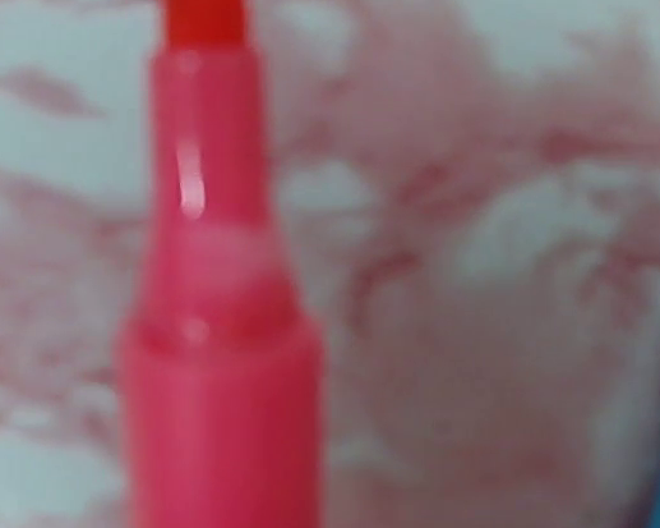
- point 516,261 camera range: 0.169 m
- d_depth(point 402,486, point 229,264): 0.107 m
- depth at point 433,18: 0.175 m
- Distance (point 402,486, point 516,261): 0.049 m
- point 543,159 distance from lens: 0.172 m
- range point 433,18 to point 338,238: 0.051 m
